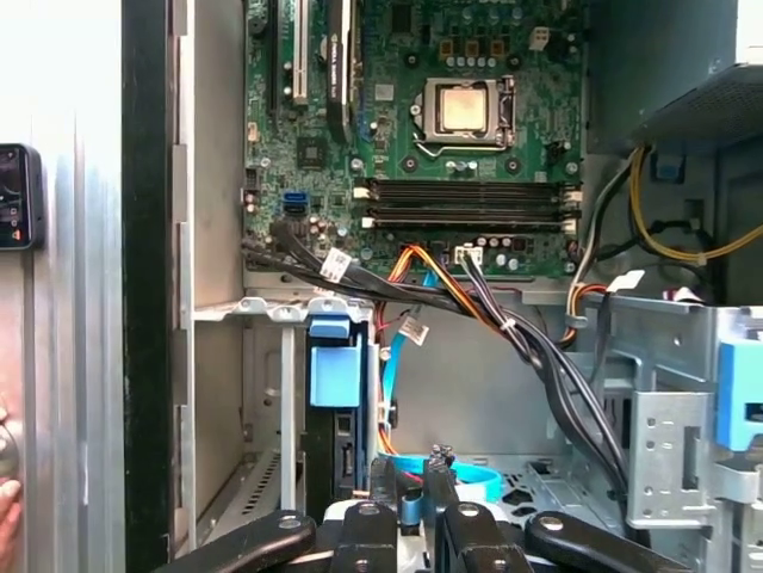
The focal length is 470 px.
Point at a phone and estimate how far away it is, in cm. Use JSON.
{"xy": [22, 209], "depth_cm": 34.4}
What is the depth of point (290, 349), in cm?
20.7
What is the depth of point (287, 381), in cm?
20.8
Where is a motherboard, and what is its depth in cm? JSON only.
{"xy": [409, 122], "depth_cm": 33.9}
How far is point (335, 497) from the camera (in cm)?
21.2
